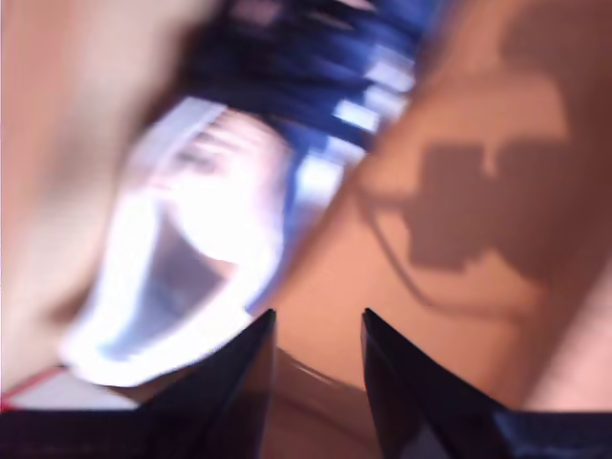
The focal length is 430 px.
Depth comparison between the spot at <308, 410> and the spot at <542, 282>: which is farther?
spot at <308, 410>
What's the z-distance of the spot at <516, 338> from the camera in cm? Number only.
23.7
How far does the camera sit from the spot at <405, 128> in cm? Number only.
23.8
